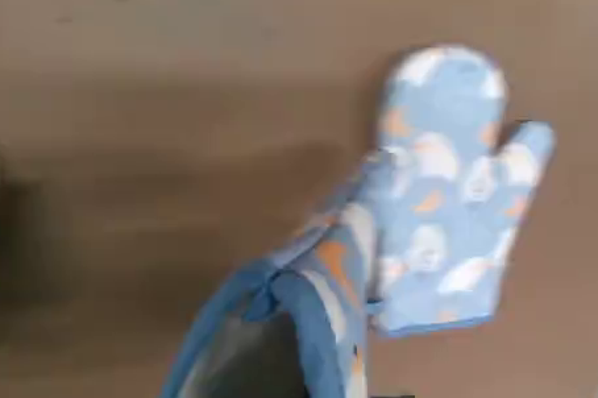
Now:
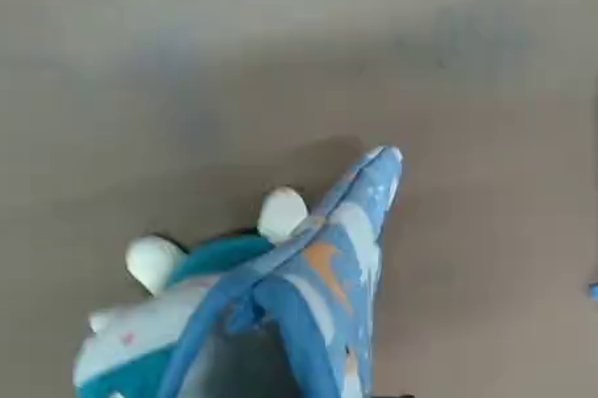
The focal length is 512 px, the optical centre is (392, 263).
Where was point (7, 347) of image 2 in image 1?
out of view
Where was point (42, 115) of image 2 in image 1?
out of view
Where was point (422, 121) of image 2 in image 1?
[153, 96]
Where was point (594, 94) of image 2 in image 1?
[353, 103]
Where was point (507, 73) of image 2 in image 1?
[256, 62]
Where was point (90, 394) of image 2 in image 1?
out of view
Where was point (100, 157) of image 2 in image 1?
out of view
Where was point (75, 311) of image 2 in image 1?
out of view
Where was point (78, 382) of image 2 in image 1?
out of view
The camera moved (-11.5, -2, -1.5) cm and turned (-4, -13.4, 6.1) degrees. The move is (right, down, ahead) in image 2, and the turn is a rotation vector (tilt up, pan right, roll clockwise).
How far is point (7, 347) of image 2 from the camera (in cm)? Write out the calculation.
In image 1: out of view, so can't triangulate
Depth by eye: about 38.9 cm
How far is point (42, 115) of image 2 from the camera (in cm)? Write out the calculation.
In image 1: out of view, so can't triangulate
Depth by eye: about 32.6 cm
